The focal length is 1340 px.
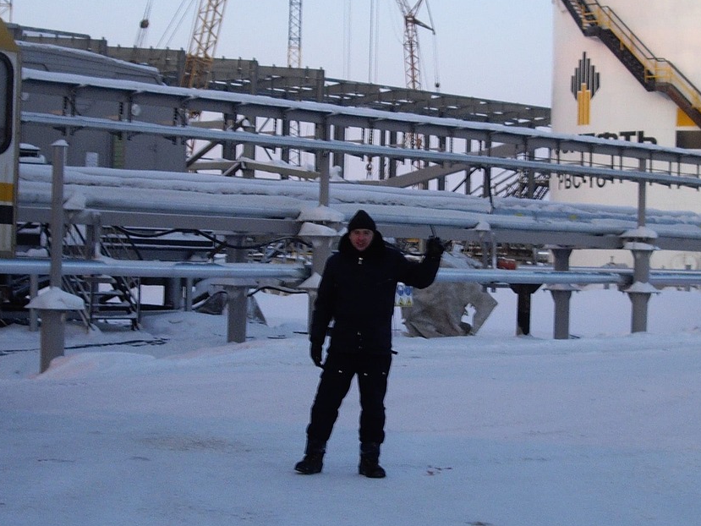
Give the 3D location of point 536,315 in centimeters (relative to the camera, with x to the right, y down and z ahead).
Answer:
(443, 126, 3182)

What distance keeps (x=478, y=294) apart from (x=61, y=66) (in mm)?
8943

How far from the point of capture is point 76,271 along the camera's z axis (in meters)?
11.0

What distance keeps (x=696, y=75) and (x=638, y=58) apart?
165 cm

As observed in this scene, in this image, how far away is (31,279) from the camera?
19.6 meters

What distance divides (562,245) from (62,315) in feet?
23.9

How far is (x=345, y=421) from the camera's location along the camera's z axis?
8743 mm

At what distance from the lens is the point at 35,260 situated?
1074 centimetres

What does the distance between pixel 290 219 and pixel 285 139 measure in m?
0.84

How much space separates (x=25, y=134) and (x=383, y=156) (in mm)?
9199

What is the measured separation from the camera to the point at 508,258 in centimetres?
2490

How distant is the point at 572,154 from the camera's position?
31.1m

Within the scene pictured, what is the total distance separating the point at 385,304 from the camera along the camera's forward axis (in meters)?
7.10

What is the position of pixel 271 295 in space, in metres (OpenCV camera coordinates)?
(-1.87, 0.78, 32.15)

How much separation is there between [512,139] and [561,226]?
4.16ft

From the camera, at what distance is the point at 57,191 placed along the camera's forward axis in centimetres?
1073

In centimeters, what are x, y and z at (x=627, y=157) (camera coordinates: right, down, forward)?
(701, -266, 3376)

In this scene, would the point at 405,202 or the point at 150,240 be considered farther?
the point at 150,240

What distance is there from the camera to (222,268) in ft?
37.0
